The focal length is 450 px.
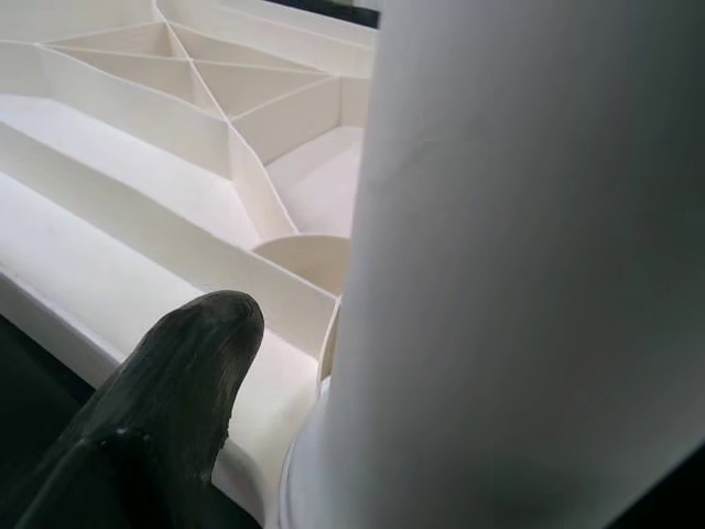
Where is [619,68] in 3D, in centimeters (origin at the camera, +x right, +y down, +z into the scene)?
(2.4, -1.7, 4.0)

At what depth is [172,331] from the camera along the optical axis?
71 millimetres

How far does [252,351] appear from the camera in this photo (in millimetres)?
87

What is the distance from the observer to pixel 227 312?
0.081 meters

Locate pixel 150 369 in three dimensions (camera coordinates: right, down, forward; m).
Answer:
(-0.029, 0.016, 0.063)

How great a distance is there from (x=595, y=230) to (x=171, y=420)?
59mm

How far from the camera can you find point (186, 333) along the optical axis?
71 mm

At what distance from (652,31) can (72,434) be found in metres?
0.078

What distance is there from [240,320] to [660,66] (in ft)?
0.232

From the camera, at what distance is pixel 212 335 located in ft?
0.242

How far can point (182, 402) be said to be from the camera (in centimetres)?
6.2

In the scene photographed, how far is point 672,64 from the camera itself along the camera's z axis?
0.038m

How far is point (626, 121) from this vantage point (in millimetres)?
55

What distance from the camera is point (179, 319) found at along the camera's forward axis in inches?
2.95

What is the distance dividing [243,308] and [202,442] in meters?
0.027

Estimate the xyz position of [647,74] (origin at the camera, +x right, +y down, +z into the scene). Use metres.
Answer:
(0.026, -0.016, 0.039)

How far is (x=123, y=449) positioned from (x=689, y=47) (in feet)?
0.238
